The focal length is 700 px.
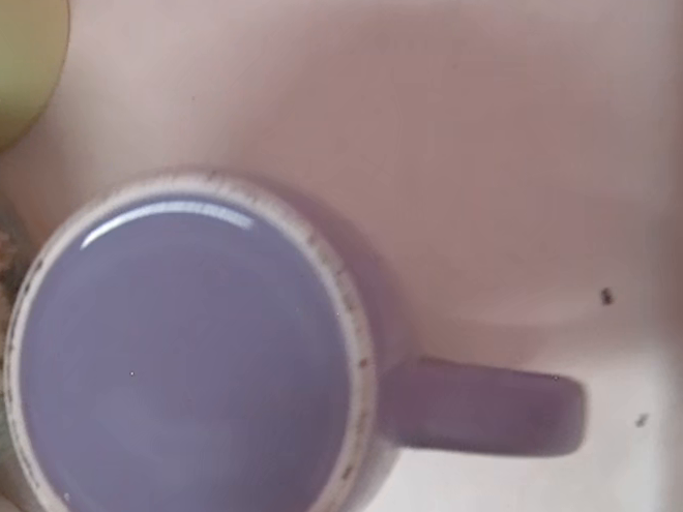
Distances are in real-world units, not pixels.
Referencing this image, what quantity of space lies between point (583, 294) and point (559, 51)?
61 millimetres

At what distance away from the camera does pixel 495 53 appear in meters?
0.21

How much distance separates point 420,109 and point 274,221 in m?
0.10

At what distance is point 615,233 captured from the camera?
0.20 metres

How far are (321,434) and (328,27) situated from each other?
0.13 m

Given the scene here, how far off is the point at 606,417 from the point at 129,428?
5.12 inches

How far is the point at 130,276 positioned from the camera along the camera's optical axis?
12.9 cm

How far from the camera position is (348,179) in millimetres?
211

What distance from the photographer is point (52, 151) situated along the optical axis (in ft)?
0.73

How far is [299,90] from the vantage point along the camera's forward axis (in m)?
0.21

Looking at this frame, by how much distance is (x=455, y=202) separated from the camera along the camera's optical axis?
0.680 feet

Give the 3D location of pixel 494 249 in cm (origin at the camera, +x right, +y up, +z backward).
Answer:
(3.9, 0.1, -20.5)

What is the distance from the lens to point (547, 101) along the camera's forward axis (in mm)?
207

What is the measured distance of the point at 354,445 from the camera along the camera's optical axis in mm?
122

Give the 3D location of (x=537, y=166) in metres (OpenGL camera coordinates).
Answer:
(0.049, 0.022, -0.206)

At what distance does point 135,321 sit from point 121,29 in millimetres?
127

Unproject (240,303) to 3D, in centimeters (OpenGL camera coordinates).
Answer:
(-2.0, -0.8, -12.6)
